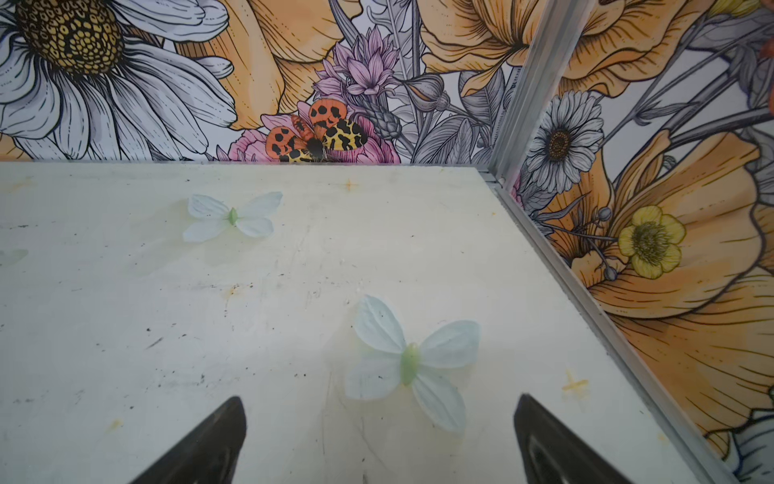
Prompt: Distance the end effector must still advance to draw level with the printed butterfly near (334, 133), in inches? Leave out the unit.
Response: 15.3

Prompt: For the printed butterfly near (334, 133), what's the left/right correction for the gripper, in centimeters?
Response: 6.3 to the left

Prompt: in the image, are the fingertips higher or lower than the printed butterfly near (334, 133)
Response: lower

